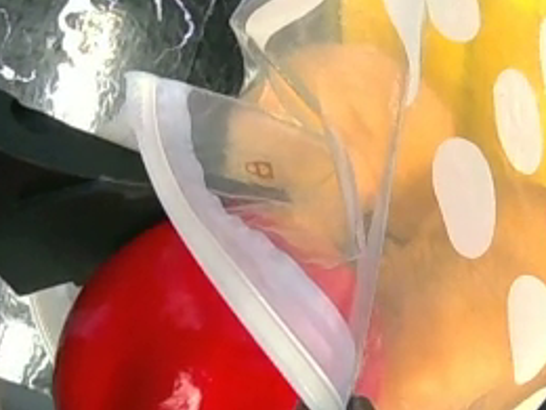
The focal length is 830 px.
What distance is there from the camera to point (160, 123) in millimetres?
168

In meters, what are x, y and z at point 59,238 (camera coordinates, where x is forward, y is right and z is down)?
(0.202, -0.051, 0.009)

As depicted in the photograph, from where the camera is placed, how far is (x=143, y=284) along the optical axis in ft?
0.593

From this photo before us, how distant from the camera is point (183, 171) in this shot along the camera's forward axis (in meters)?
0.163

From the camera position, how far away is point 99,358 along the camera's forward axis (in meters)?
0.178

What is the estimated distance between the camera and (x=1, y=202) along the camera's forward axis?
18.2cm

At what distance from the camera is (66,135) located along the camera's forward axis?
0.186m

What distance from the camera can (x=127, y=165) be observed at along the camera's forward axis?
194 mm

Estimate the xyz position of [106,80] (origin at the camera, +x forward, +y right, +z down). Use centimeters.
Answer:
(39.7, -7.6, -5.6)

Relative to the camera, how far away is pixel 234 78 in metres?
0.387

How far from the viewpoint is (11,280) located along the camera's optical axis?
0.715ft
